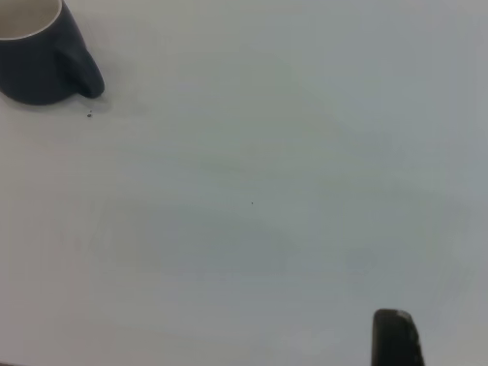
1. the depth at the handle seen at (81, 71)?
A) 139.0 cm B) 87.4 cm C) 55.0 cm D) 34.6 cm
C
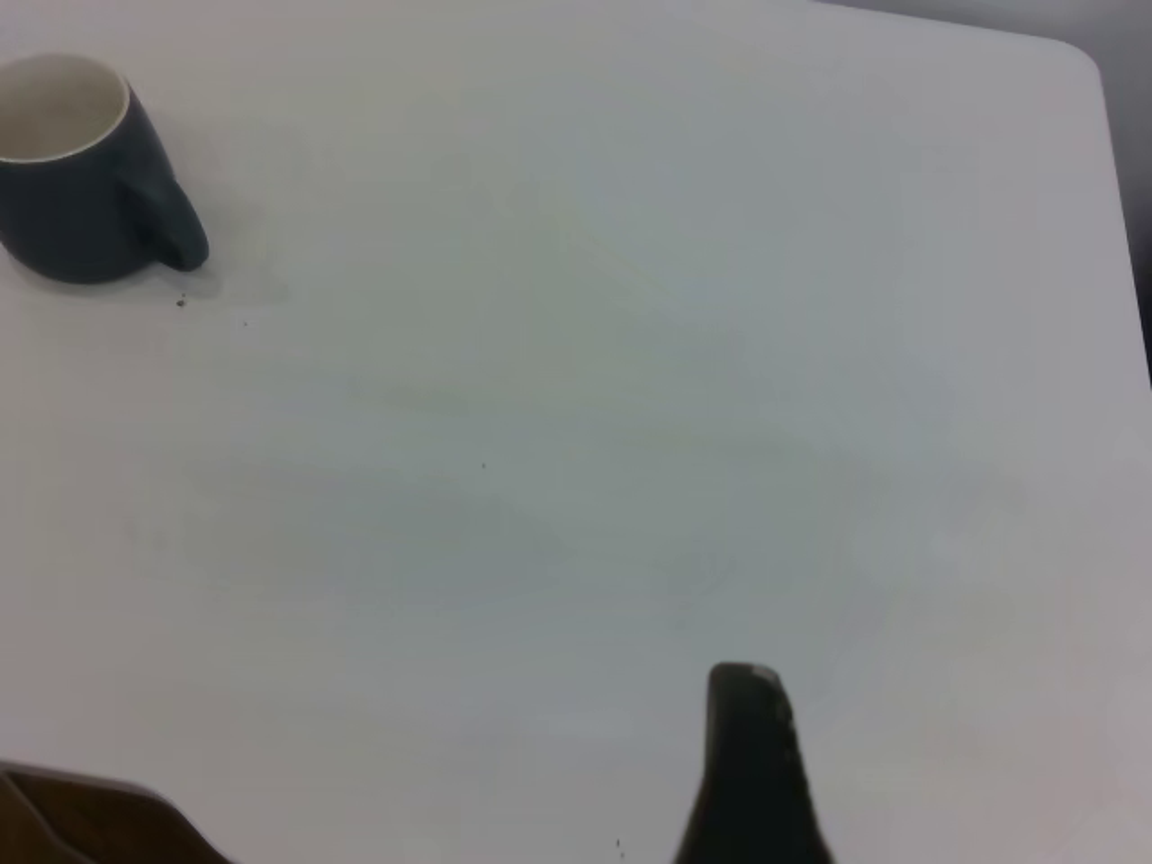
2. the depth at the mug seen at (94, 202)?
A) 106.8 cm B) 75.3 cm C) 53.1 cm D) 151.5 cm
C
